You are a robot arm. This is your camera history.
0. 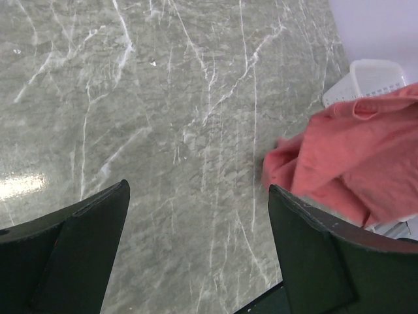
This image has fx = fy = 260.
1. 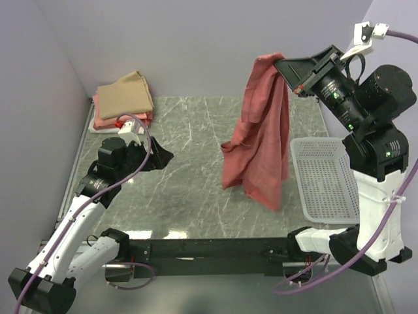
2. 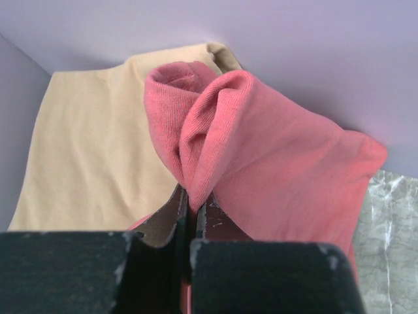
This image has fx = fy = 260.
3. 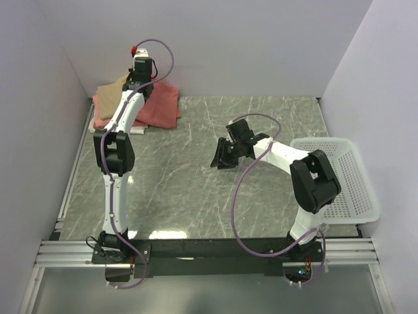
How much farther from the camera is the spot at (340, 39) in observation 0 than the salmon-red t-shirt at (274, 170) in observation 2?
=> 552 mm
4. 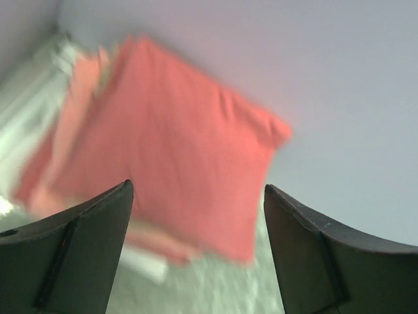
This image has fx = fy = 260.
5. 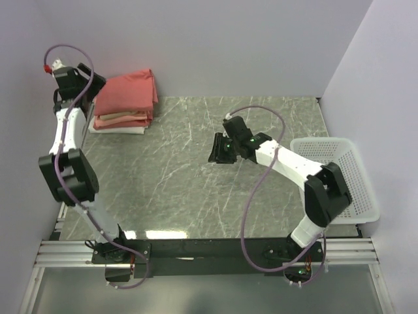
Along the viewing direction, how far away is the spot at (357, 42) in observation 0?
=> 729 mm
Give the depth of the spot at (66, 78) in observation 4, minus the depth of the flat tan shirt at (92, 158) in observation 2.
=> 107 mm
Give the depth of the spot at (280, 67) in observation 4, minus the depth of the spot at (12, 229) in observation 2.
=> 57 mm
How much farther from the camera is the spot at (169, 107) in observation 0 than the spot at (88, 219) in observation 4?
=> 311 mm
